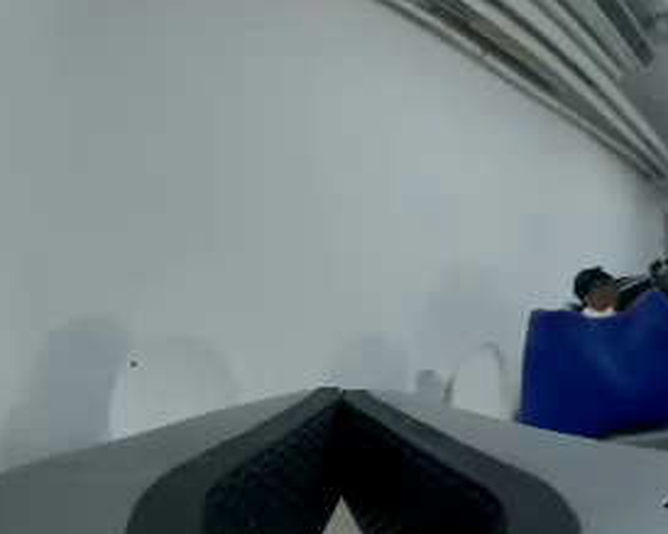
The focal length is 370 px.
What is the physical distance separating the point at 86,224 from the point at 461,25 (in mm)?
2315

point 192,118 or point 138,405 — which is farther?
point 192,118

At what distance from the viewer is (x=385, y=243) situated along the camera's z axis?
183.5 cm

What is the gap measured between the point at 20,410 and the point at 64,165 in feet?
2.940

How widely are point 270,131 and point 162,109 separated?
1.493 ft

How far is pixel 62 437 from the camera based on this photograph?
1153mm

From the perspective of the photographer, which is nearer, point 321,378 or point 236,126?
point 236,126

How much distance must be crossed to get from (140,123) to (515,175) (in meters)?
2.352

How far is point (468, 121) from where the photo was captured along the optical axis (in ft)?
7.009

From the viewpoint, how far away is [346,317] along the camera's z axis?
1744 mm

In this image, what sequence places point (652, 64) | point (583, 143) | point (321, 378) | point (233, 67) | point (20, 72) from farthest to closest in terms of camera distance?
point (583, 143), point (652, 64), point (321, 378), point (233, 67), point (20, 72)

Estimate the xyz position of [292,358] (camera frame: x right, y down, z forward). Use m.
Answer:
(-0.180, 0.405, 1.618)

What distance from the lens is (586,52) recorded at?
6.509 feet

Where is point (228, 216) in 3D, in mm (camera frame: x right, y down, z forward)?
(-420, -195, 1429)

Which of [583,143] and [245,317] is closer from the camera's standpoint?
[245,317]

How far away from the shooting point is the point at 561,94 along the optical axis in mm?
2615

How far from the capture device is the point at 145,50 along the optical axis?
118.8cm

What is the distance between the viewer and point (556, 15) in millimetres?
1720

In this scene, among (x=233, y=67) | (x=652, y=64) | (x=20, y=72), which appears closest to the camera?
(x=20, y=72)

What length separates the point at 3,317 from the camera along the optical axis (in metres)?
1.033

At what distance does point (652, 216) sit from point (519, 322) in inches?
151.12

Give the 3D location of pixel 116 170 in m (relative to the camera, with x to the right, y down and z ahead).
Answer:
(-0.794, -0.333, 1.193)

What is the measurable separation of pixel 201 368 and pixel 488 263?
1834 millimetres
